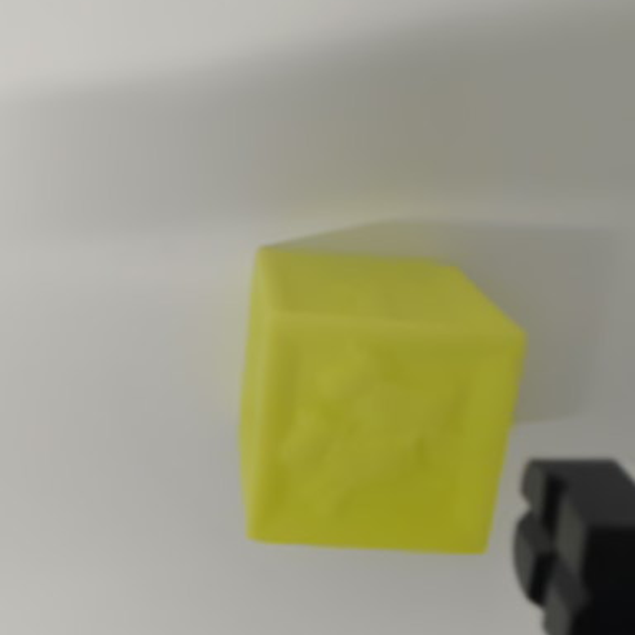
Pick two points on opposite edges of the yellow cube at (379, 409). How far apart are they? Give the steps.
Real size ≈ 7.1 cm
Edges: (368, 547), (393, 258)
Apparent size = √((393 - 368)² + (547 - 258)²) = 290 px
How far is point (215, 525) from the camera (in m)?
0.246
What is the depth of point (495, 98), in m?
0.208
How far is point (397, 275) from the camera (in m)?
0.208
